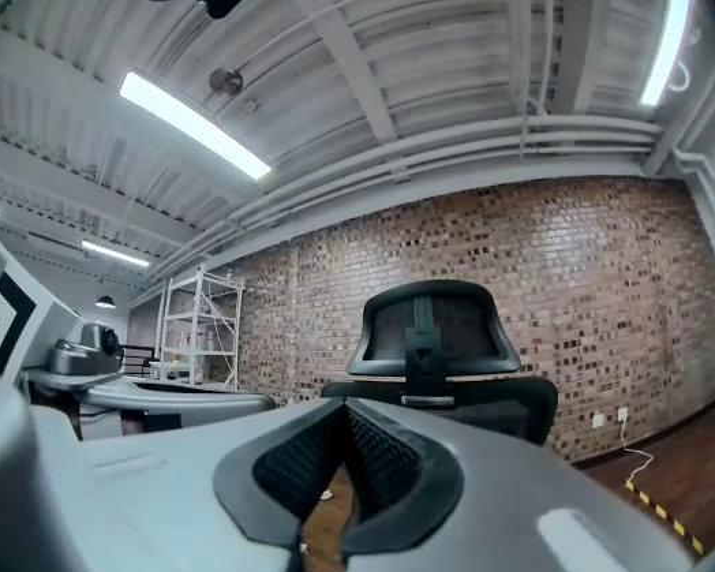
| the spot at (396,225) observed depth (metres) | 1.8 |
| the spot at (333,255) observed depth (metres) | 2.0 |
| the spot at (182,246) observed depth (metres) | 2.7 |
| the spot at (500,245) observed depth (metres) | 1.4 |
| the spot at (272,288) observed depth (metres) | 2.3 |
| the spot at (205,193) observed depth (metres) | 2.2 |
